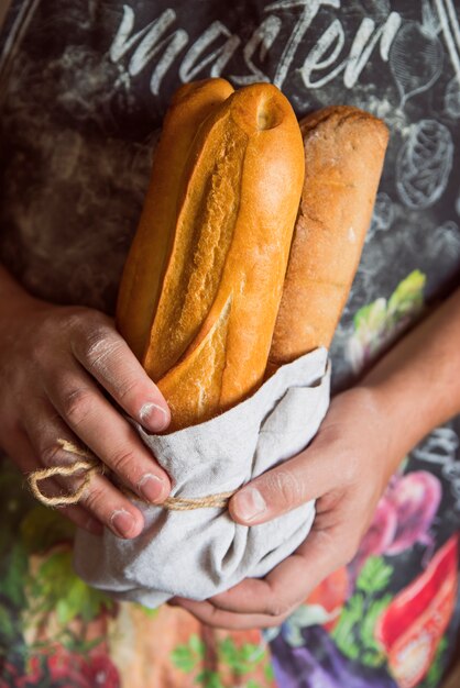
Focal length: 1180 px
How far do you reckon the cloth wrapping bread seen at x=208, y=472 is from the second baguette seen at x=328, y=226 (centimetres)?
17.9

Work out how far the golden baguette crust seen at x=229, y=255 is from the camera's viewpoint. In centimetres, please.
71.3

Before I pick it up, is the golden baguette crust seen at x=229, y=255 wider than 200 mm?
nope

